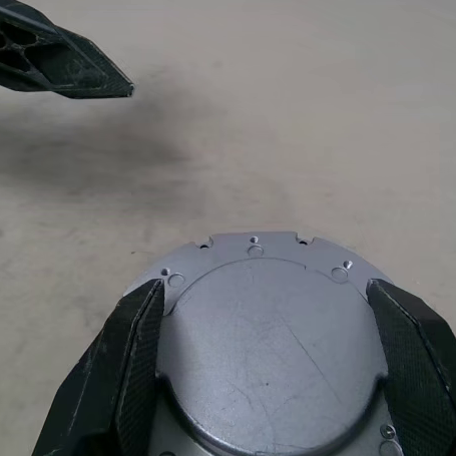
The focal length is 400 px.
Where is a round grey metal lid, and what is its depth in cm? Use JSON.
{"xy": [273, 363], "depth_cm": 9.1}
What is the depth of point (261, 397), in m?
0.09
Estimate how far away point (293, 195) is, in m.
0.17
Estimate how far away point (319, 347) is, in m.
0.09
